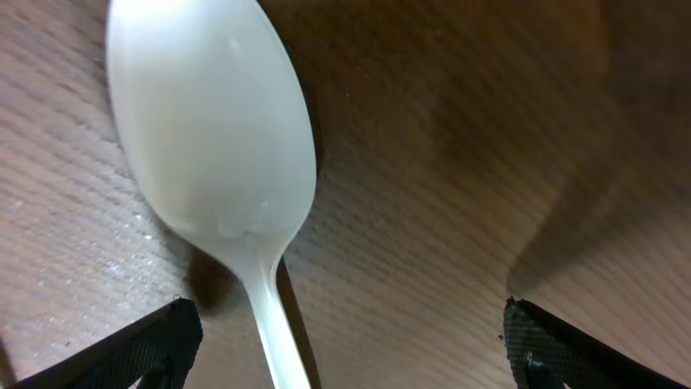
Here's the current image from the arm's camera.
What move in the plane normal to the approach direction makes the tool tip face the white spoon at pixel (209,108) head-on (cm)?
left 3 centimeters, up 6 centimeters
